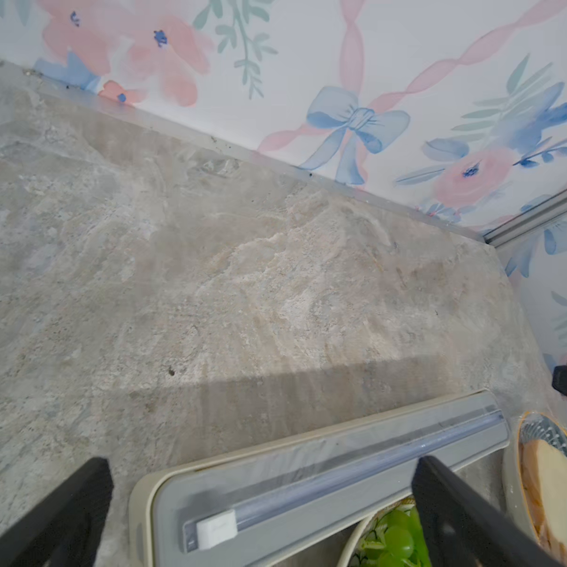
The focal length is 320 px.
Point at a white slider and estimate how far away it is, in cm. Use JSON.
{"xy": [215, 531], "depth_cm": 15.1}
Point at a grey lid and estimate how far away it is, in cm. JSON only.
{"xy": [284, 471], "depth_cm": 18.5}
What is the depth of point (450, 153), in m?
0.479
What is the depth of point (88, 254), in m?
0.235
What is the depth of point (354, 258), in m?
0.400
